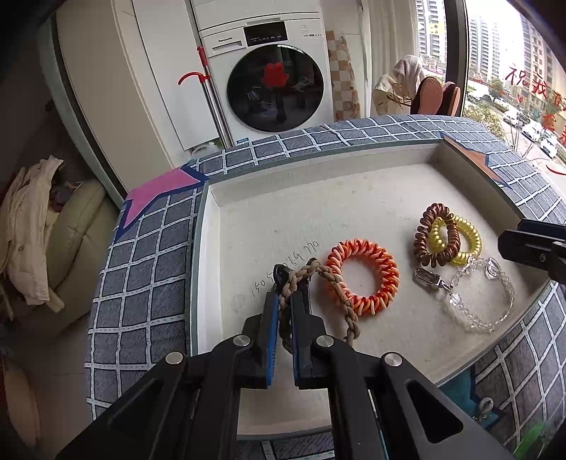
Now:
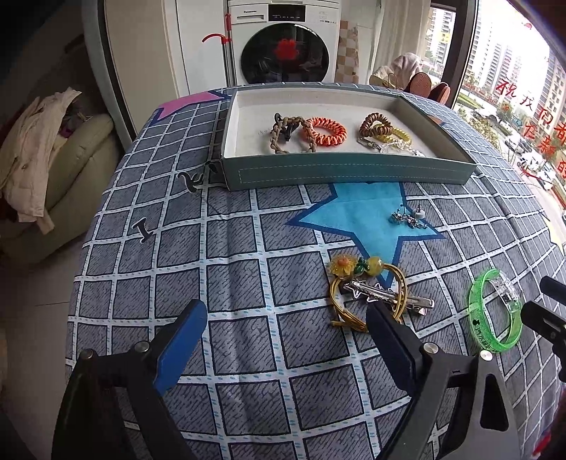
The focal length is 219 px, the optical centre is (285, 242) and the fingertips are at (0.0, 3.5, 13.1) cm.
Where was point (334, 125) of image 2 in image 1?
[377, 253]
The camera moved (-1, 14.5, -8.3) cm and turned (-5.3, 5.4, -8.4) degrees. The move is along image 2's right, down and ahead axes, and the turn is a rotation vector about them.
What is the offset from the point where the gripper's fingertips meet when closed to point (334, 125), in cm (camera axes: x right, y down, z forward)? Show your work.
Match in image 1: (377, 253)
Lens distortion: too large to triangulate
Depth by eye ~ 23.3 cm
Right of the camera ~ 6.0 cm
Down from the camera ~ -14.2 cm
From the fingertips = (right, down, depth) - fingertips = (6.0, -14.2, 23.3) - (0.0, 3.5, 13.1) = (6.0, -17.7, 10.2) cm
Between the fingers? no
